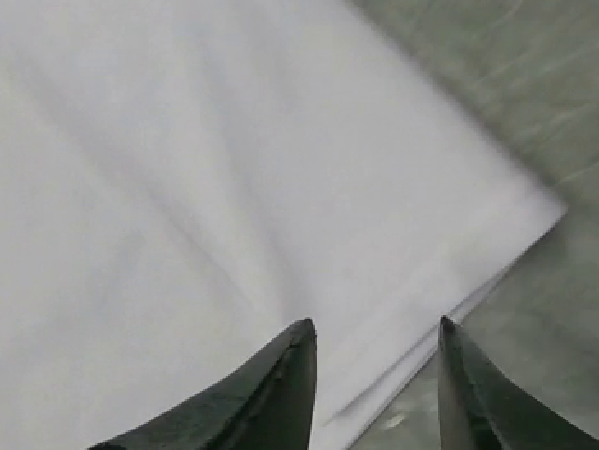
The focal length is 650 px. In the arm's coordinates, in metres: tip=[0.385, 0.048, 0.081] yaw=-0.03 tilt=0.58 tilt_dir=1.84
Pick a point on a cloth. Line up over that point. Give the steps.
Cloth: pixel (148, 151)
Spot straight below the gripper: (422, 248)
Offset right in the image ≈ -0.095 m
Offset up in the image ≈ 0.029 m
Image right, in the arm's axes = (cos(yaw), sin(yaw)) = (cos(-0.03), sin(-0.03)) = (1.000, -0.030)
Image up, in the arm's axes = (-sin(yaw), cos(yaw)) = (0.030, 1.000)
Move = offset right · image right + offset up · image up = -0.095 · (1.000, -0.030) + 0.029 · (0.030, 1.000) = (-0.094, 0.032) m
Target = tip + move = (0.385, 0.048) + (-0.094, 0.032) = (0.291, 0.080) m
Length of the move = √((-0.094)² + 0.032²) = 0.099 m
Lined up to begin with (within 0.02 m)? 0.099 ≥ 0.02, so no
